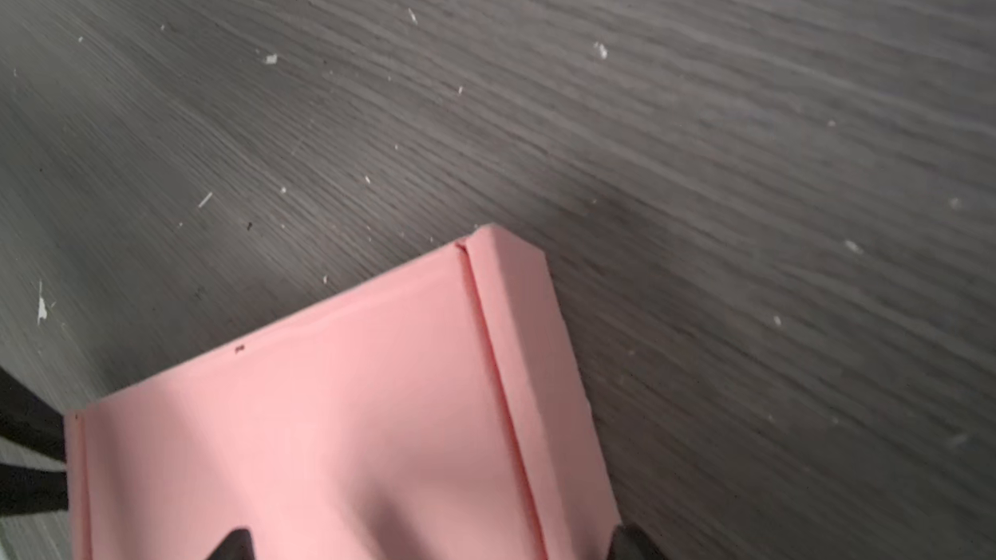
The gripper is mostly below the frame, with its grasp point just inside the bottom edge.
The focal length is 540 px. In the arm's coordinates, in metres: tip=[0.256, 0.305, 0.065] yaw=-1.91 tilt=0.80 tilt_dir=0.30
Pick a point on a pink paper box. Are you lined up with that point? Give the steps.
Pink paper box: pixel (386, 434)
Spot straight below the gripper: (444, 543)
Offset right in the image ≈ -0.014 m
Offset up in the image ≈ 0.017 m
Image right, in the arm's axes = (cos(yaw), sin(yaw)) = (cos(-1.91), sin(-1.91)) = (-0.333, -0.943)
Image up, in the arm's axes = (-sin(yaw), cos(yaw)) = (0.943, -0.333)
Move = offset right × image right + offset up × image up = -0.014 × (-0.333, -0.943) + 0.017 × (0.943, -0.333) = (0.021, 0.008) m
Target = tip + move = (0.256, 0.305) + (0.021, 0.008) = (0.277, 0.313) m
Distance to move = √(0.021² + 0.008²) = 0.022 m
Lined up (within 0.02 m)? 0.022 ≥ 0.02, so no
